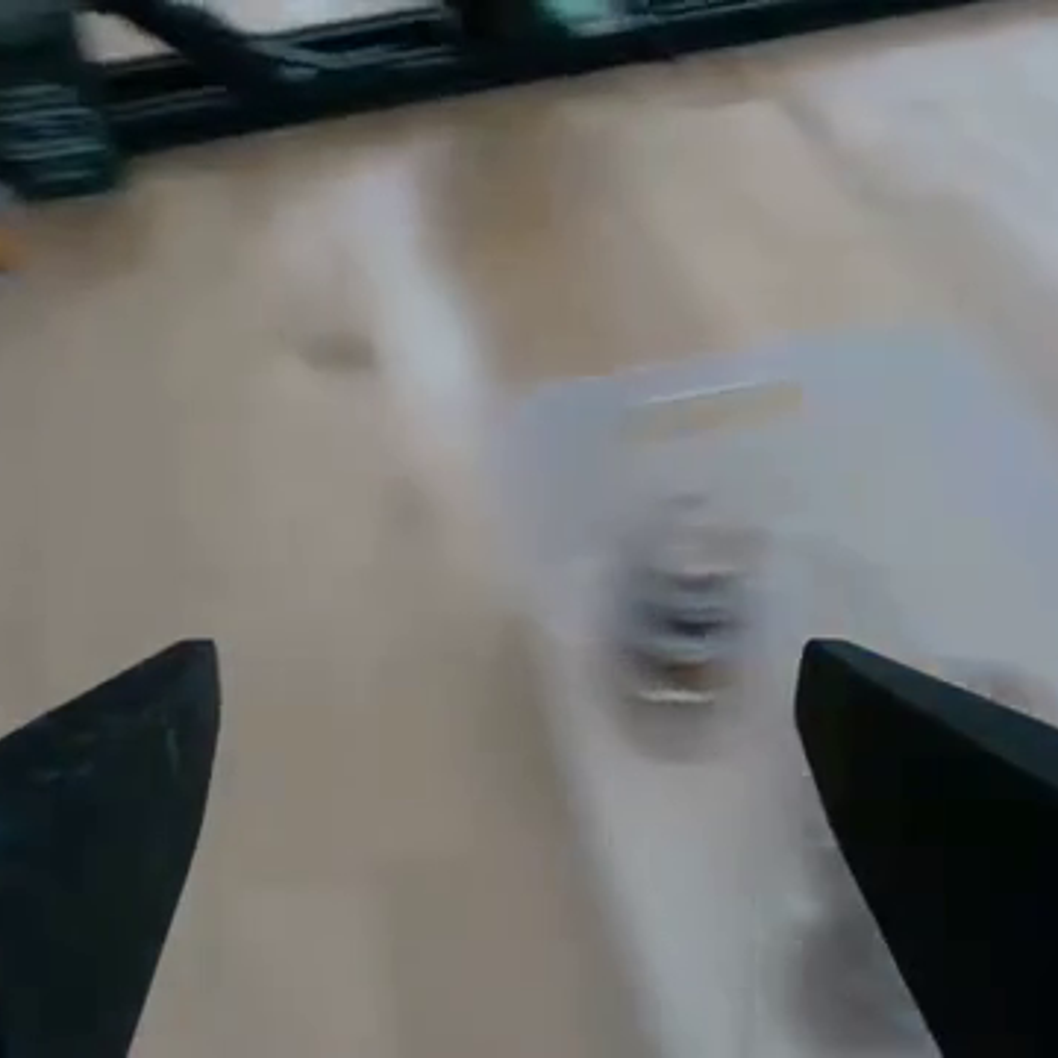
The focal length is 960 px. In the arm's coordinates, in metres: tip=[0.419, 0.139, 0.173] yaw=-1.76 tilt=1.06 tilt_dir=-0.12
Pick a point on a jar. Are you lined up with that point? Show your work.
Jar: at (680, 601)
Going straight down, the gripper lands at: (548, 1035)
Error right in the picture ≈ 0.046 m
Error up in the picture ≈ 0.107 m
Picture right, in the arm's axes = (cos(yaw), sin(yaw)) = (cos(-1.76), sin(-1.76)) = (-0.188, -0.982)
Picture up, in the arm's axes = (-sin(yaw), cos(yaw)) = (0.982, -0.188)
Move = error right × picture right + error up × picture up = 0.046 × (-0.188, -0.982) + 0.107 × (0.982, -0.188) = (0.096, -0.065) m
New position = tip + move = (0.419, 0.139) + (0.096, -0.065) = (0.515, 0.074) m
Length of the move = √(0.096² + (-0.065)²) = 0.116 m
Lined up (within 0.02 m)? 0.116 ≥ 0.02, so no
